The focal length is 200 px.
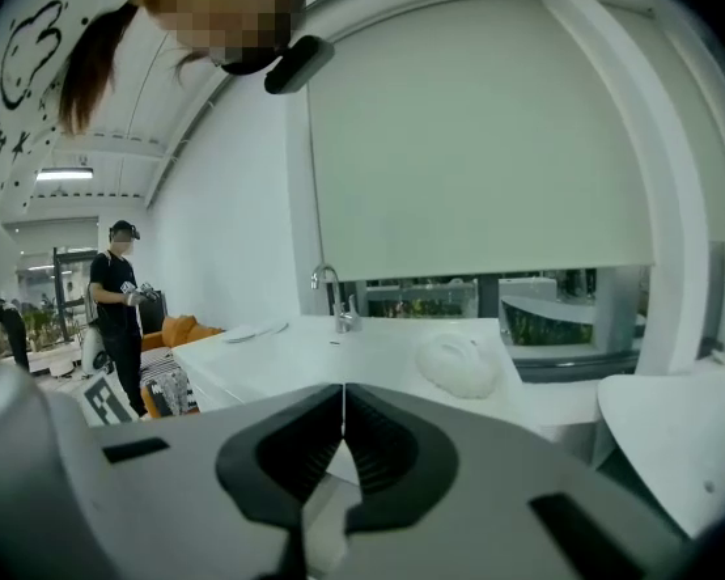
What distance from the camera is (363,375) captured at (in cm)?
43.5

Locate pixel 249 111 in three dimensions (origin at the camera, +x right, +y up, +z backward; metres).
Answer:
(-0.686, 1.104, -0.853)

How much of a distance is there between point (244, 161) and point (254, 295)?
789mm

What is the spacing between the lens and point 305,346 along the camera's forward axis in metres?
0.64

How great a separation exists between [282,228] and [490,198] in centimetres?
87.5

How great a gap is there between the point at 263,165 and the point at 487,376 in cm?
120.6

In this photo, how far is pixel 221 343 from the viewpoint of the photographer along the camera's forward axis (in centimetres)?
62.7

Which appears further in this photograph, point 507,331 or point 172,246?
point 172,246

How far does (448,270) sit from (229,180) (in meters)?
1.34

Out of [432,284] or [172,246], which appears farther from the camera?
[172,246]

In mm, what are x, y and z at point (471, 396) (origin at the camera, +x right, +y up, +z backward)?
(192, -185, -302)

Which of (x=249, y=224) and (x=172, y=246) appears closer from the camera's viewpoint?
(x=249, y=224)

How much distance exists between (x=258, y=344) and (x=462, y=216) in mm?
891

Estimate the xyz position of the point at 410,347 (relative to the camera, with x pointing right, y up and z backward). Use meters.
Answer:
(0.135, -0.162, -0.543)

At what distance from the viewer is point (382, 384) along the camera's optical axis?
1.284 feet

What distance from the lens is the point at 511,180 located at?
0.58 metres

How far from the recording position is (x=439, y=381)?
354mm

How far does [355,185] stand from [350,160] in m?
0.13

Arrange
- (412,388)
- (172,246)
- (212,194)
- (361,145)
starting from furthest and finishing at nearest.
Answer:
(172,246)
(212,194)
(361,145)
(412,388)

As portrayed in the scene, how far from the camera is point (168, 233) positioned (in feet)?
5.43

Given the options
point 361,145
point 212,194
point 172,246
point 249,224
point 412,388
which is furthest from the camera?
point 172,246

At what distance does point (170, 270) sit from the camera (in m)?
1.71

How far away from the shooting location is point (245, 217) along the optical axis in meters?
0.95
